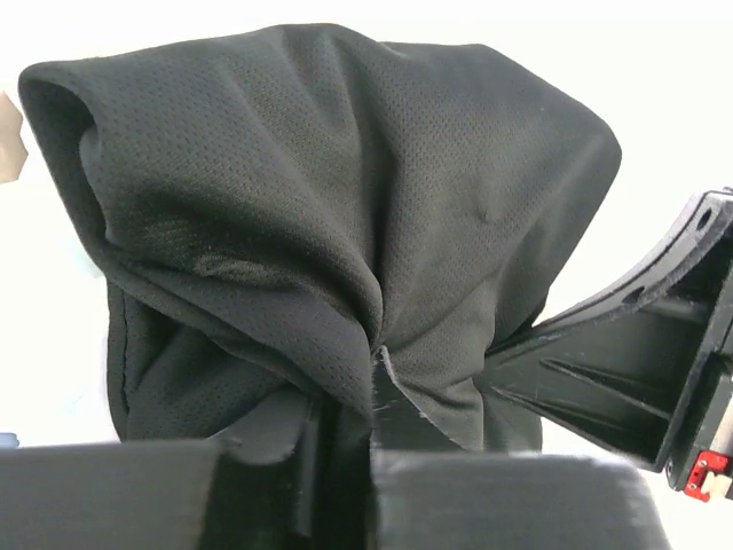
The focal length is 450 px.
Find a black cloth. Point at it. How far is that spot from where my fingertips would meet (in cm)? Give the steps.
Where the fingertips would meet: at (349, 352), depth ≈ 14.8 cm
Black cloth: at (296, 199), depth ≈ 10.3 cm
Ahead = object depth − fingertip depth = 10.3 − 14.8 = -4.5 cm
Right of the fingertips ≈ -1.0 cm
Down from the fingertips ≈ -4.2 cm
Straight-line distance = √(ahead² + right² + down²) = √((-4.5)² + (-1.0)² + (-4.2)²) = 6.2 cm
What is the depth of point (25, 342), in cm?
9.4
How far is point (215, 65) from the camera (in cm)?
9.3
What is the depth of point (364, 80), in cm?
11.8
